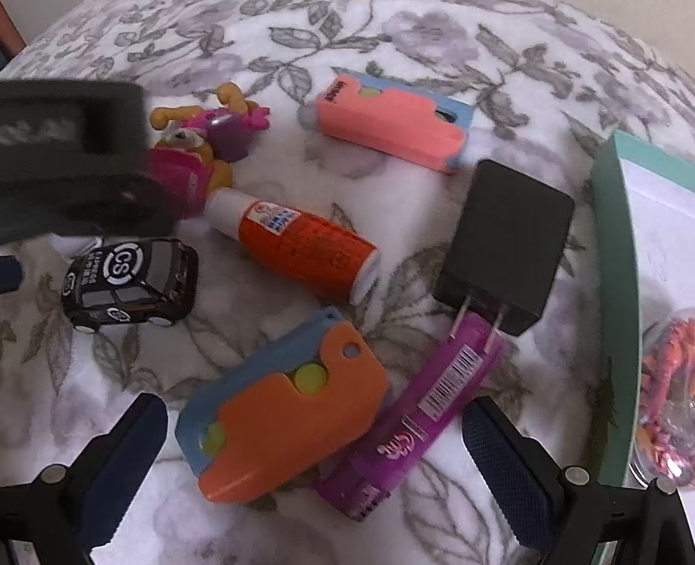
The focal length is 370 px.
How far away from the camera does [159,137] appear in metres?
0.18

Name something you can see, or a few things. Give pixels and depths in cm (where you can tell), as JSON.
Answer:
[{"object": "black charger", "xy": [504, 247], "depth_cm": 11.4}, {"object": "round pod", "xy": [689, 396]}, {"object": "glue bottle", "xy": [299, 247], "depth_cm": 12.6}, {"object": "tray", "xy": [621, 252], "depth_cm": 11.5}, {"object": "purple pack", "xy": [414, 407], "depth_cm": 11.1}, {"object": "orange case", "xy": [287, 419], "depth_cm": 10.3}]

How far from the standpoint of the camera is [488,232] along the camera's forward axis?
0.382ft

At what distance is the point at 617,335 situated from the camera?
109 millimetres

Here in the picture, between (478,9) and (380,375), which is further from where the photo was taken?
(478,9)

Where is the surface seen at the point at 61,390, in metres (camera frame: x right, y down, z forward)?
(-0.132, 0.051, 0.128)

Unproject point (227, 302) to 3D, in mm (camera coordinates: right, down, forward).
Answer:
(-48, 8, 141)

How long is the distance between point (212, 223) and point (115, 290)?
4.9 centimetres

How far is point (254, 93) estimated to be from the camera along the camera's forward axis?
0.19 m

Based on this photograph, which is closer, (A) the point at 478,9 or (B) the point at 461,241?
(B) the point at 461,241

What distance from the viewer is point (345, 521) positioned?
0.11 metres

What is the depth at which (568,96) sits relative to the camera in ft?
0.59

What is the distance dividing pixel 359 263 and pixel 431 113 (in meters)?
0.08

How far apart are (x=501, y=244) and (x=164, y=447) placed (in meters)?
0.14

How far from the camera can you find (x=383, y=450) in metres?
0.11

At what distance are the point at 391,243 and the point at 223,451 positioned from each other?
0.10 meters

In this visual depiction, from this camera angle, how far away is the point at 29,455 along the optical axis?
0.373ft

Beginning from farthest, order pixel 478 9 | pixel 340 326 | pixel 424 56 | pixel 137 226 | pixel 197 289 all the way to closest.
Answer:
pixel 478 9 > pixel 424 56 > pixel 197 289 > pixel 340 326 > pixel 137 226
